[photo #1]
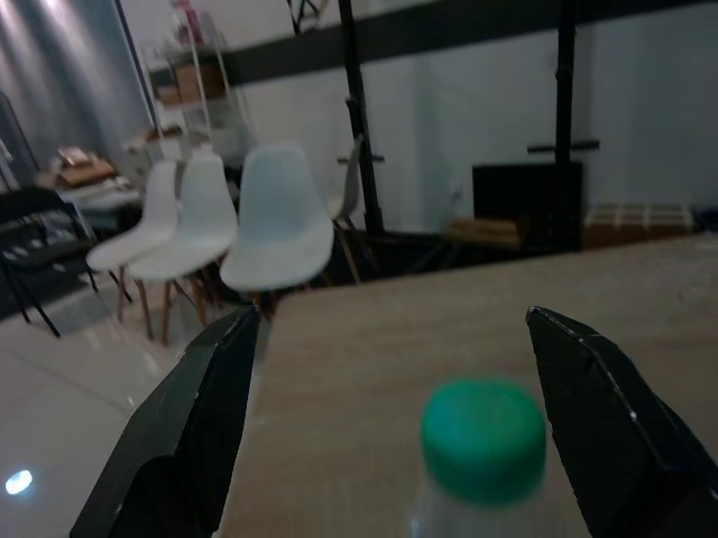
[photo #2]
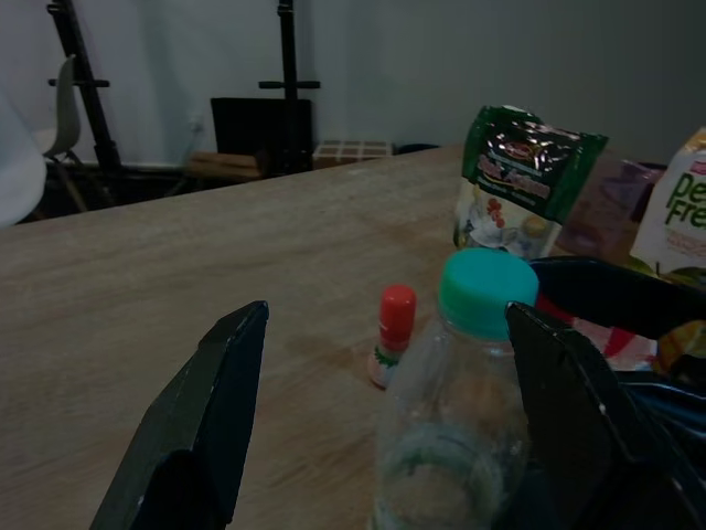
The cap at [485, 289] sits 142 millimetres from the camera.
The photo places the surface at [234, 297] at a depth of 497 millimetres.
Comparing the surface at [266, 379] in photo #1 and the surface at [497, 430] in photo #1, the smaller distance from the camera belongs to the surface at [497, 430] in photo #1.
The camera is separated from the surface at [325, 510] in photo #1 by 345 millimetres.
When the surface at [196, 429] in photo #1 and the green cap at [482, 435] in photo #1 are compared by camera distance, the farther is the green cap at [482, 435] in photo #1.
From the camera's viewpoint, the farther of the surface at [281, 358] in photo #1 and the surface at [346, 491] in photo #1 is the surface at [281, 358] in photo #1.
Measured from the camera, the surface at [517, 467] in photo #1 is 104 millimetres away.
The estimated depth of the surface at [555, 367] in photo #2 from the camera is 84 millimetres.
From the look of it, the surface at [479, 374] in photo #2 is 155 millimetres from the camera.
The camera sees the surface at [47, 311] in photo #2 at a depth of 471 millimetres.
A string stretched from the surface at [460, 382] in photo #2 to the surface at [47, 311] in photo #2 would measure 478 millimetres.
